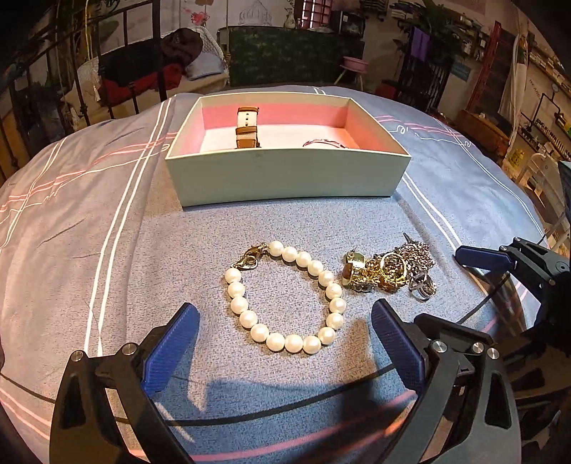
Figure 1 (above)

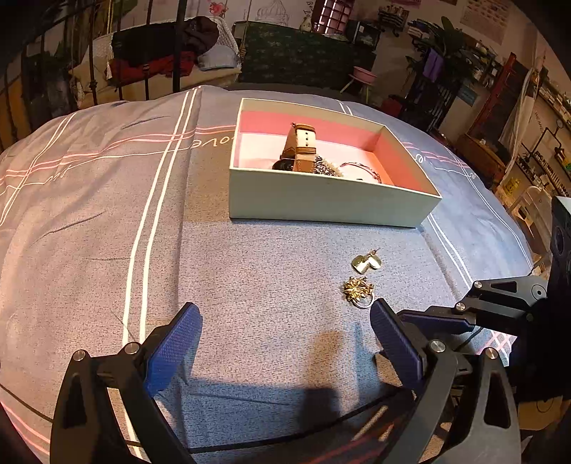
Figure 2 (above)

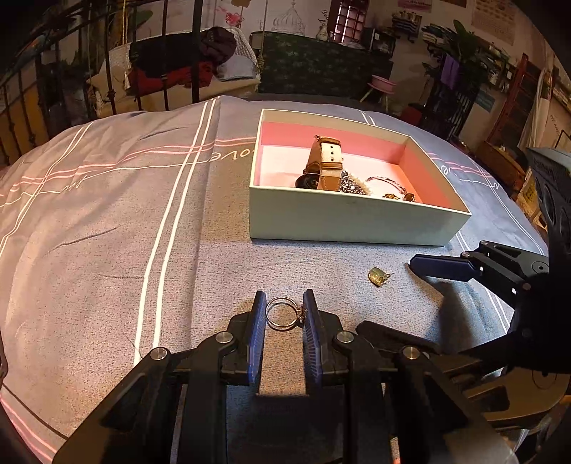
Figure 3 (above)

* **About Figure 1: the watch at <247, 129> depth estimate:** 162 mm
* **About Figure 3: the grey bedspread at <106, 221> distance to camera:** 161 mm
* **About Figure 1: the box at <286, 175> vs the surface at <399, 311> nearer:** the surface at <399, 311>
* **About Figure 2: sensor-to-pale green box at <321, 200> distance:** 166 mm
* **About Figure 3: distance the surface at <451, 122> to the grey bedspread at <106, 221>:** 2854 mm
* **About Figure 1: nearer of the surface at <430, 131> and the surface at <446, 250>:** the surface at <446, 250>
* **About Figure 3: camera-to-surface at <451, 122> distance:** 1660 mm
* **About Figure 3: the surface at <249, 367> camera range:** 64 mm
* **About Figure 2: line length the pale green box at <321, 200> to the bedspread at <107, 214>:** 194 mm
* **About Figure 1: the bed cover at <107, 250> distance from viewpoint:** 142 mm
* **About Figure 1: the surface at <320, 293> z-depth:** 130 mm
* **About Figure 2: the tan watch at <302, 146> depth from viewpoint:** 167 mm
